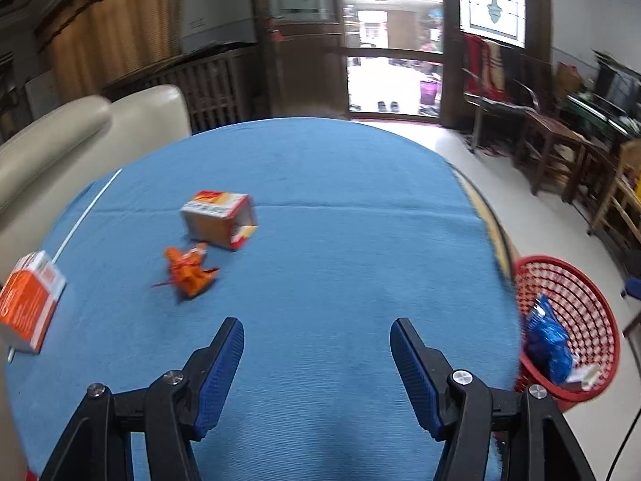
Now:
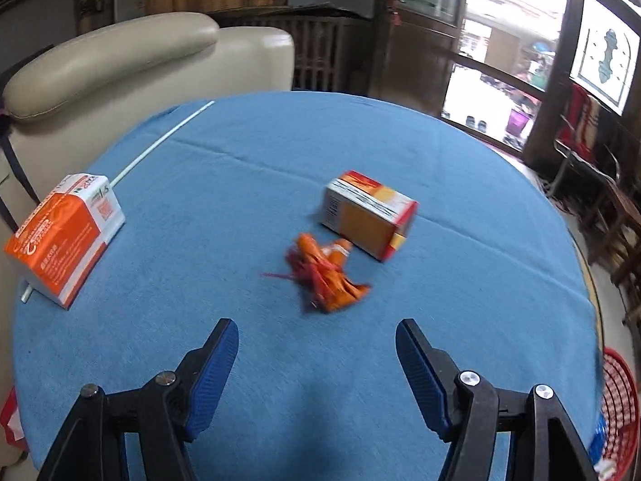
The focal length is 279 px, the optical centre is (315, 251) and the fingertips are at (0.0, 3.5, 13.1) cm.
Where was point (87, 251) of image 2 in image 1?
[43, 307]
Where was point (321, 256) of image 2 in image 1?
[180, 259]
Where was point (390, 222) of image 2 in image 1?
[223, 217]
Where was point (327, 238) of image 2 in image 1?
[192, 246]
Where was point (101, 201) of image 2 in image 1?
[44, 269]
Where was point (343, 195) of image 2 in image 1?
[191, 211]
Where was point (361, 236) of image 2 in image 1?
[213, 236]
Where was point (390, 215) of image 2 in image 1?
[224, 212]
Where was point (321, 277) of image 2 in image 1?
[177, 273]
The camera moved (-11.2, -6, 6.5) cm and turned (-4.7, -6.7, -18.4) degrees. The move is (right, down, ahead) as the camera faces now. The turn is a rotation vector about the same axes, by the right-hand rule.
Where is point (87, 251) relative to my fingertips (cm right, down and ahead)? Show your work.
Same point in image 1: (43, 307)
Lens distortion: too large to triangulate
Depth ≈ 21.5 cm
Right of the camera ≈ -23.3 cm
Down from the camera ≈ 0.0 cm
From the fingertips = (right, down, depth) − fingertips = (-23.3, 0.0, 21.5) − (0.0, 3.5, 13.1) = (-23.3, -3.5, 8.4) cm
Is that point where the fingertips would close? no
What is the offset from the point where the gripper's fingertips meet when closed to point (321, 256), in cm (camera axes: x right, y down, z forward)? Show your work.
Same point in image 1: (180, 259)
Lens distortion: too large to triangulate
Depth ≈ 22.9 cm
Right of the camera = (x − centre x) × depth ÷ focal length = (321 − 315) × 22.9 ÷ 279 = 0.5 cm
Down from the camera = (y − centre y) × depth ÷ focal length = (256 − 251) × 22.9 ÷ 279 = 0.4 cm
From the fingertips = (right, down, depth) − fingertips = (0.5, 0.4, 22.9) − (0.0, 3.5, 13.1) = (0.5, -3.1, 9.8) cm
Is that point where the fingertips would close? no
